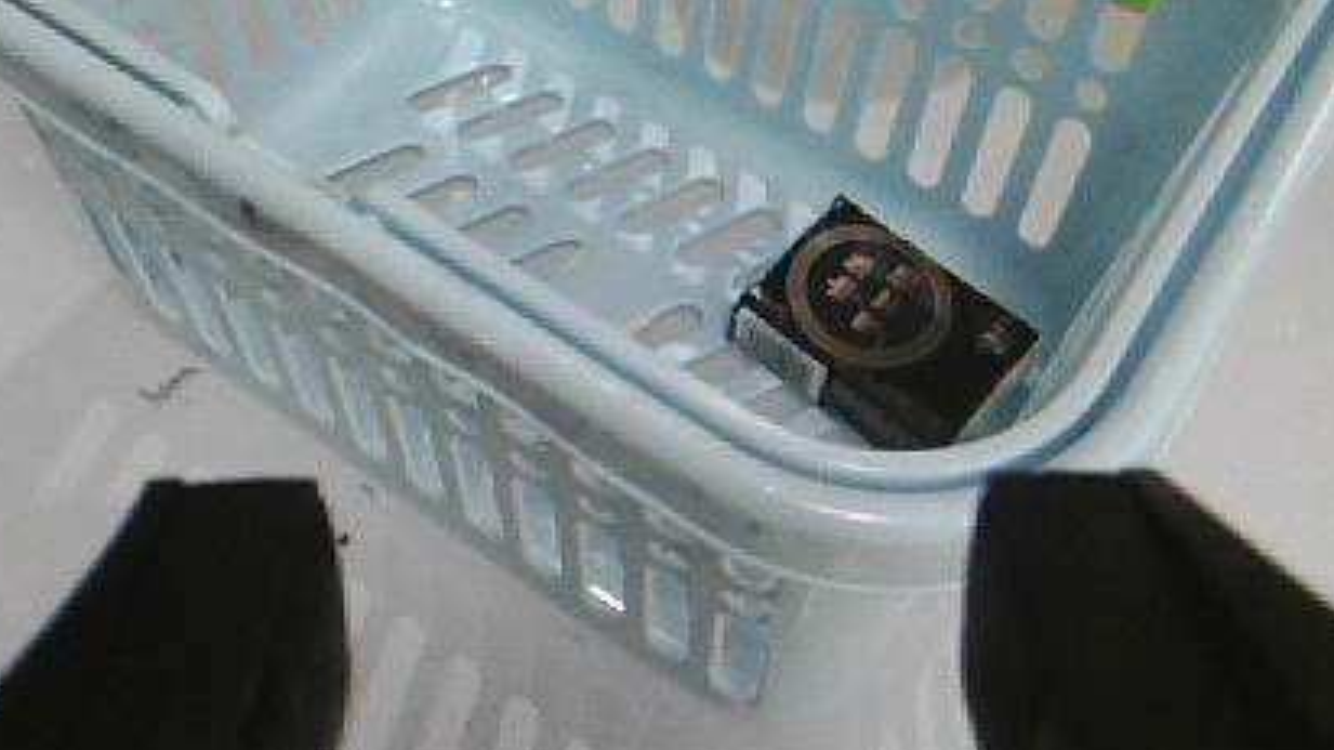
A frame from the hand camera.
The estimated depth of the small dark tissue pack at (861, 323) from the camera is 18.0 inches.
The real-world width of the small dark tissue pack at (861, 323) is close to 2.7 inches.
